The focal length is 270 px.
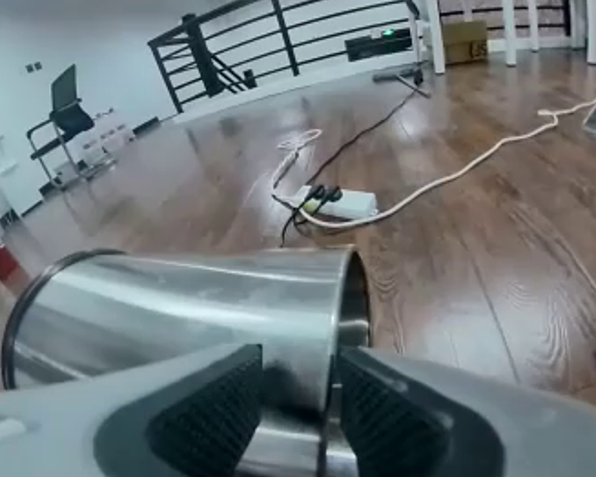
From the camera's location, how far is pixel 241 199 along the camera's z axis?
30.37 inches

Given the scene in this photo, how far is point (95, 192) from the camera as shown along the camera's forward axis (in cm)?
143.9

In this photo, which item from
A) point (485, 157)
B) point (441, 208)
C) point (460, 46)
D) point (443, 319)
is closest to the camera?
point (443, 319)

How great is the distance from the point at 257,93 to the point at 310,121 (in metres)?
1.548

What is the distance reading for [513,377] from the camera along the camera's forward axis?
0.817 feet

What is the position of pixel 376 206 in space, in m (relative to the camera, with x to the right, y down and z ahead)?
(0.167, -0.066, 0.566)

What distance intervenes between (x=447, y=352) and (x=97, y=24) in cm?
475.8

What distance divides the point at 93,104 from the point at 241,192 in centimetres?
346.2

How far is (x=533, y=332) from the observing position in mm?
274

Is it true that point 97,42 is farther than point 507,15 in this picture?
Yes

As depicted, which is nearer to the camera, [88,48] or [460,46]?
[460,46]

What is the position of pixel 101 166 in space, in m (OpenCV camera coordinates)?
(-1.828, -0.629, 2.165)

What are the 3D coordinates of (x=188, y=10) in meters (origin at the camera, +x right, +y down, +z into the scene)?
(-2.313, -4.679, 4.324)

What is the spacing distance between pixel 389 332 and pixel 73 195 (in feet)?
7.039

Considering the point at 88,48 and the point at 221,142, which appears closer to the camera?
the point at 221,142

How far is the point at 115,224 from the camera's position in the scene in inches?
35.90

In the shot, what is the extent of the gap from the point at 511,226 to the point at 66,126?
272.0 centimetres

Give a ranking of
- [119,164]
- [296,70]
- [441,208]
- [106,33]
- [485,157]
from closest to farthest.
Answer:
1. [441,208]
2. [485,157]
3. [119,164]
4. [296,70]
5. [106,33]

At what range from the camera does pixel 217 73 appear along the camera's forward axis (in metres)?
3.287

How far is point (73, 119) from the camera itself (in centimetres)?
172.4

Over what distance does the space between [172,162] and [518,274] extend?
150.8cm

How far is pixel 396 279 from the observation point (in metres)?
0.410

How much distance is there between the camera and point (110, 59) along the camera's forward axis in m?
2.886
